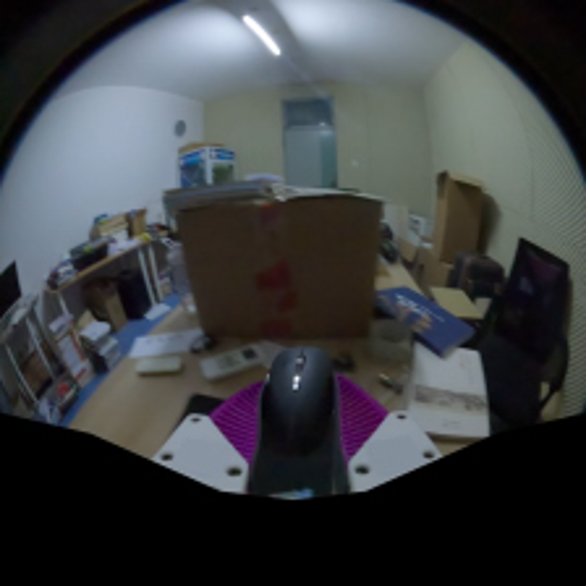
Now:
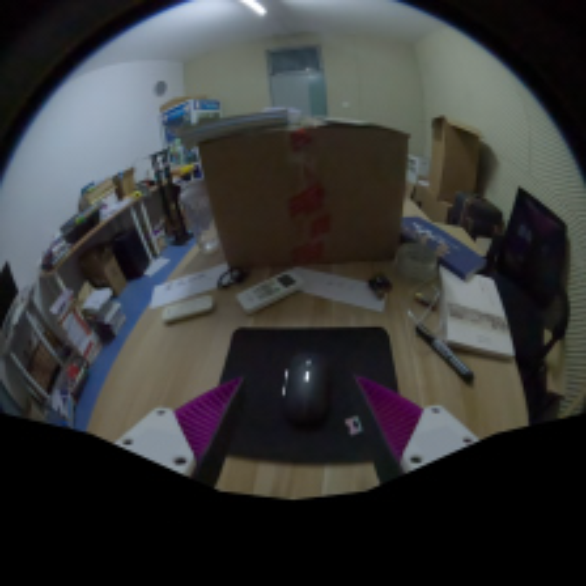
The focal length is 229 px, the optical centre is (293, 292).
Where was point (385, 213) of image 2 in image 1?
[356, 289]
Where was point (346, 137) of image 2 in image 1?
[313, 210]
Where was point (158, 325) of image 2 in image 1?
[132, 374]
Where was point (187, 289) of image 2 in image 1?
[163, 346]
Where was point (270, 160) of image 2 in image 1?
[239, 235]
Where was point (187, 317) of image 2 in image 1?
[156, 373]
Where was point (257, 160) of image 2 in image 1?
[227, 234]
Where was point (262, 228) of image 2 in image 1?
[232, 300]
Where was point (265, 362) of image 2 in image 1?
hidden
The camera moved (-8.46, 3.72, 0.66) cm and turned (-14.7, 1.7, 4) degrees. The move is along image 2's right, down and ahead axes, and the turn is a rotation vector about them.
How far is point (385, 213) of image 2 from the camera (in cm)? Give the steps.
Match in image 1: (356, 289)
Lens distortion: too large to triangulate
Depth by eye: about 43.8 cm
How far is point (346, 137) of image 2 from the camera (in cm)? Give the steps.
Match in image 1: (313, 210)
Lens distortion: too large to triangulate
Depth by eye: about 33.8 cm
